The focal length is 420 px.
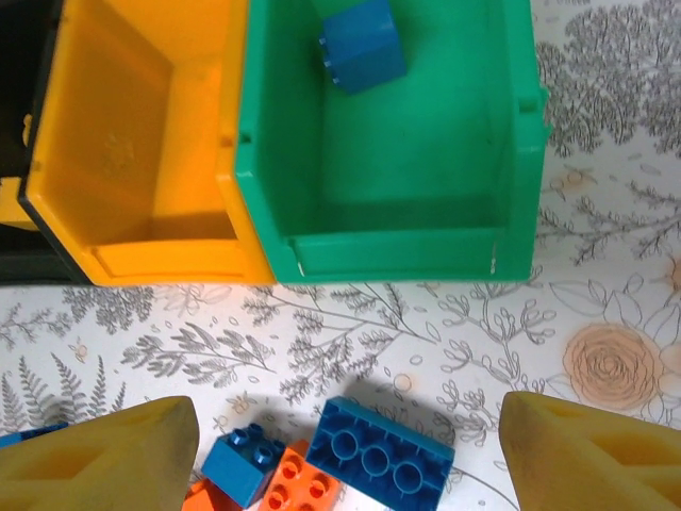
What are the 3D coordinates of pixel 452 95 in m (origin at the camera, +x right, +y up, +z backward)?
(0.062, 0.091, -0.235)

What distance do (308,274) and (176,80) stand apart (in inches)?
7.72

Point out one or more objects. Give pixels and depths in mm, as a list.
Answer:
- worktop (607,213): 202 mm
- long blue brick (386,454): 187 mm

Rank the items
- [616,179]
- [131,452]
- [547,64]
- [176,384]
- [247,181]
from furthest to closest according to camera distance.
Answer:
[176,384], [547,64], [616,179], [247,181], [131,452]

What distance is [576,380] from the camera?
192 mm

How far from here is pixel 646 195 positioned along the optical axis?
0.198 m

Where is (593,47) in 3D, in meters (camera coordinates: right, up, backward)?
(0.133, 0.111, -0.220)

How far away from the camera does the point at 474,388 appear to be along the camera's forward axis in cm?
20.5

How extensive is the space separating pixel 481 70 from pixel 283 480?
24.1 cm

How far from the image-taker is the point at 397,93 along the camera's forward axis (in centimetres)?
24.6

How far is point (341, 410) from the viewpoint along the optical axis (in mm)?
206

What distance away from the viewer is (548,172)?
214mm

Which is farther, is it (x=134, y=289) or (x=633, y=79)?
(x=134, y=289)

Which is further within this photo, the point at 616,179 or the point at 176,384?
the point at 176,384

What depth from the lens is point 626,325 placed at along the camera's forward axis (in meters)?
0.191

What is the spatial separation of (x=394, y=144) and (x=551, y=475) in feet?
0.645

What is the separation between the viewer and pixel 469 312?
0.697 ft

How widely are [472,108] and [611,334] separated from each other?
0.445 ft
